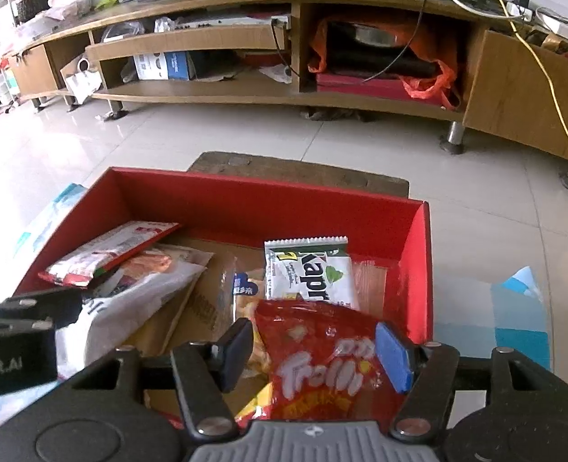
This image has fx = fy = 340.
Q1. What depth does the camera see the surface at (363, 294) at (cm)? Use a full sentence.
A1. The depth of the surface at (363, 294) is 24.6 centimeters.

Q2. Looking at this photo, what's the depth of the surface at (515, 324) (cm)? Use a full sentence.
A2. The surface at (515, 324) sits 22.0 centimeters from the camera.

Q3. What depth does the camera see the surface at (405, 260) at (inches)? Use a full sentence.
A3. The surface at (405, 260) has a depth from the camera of 9.9 inches.

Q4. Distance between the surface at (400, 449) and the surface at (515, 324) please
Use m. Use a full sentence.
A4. The Euclidean distance from the surface at (400, 449) to the surface at (515, 324) measures 0.243 meters.

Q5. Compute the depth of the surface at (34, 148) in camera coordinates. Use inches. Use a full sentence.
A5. Measured from the camera, the surface at (34, 148) is 42.5 inches away.

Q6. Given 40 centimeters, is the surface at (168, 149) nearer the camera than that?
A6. No

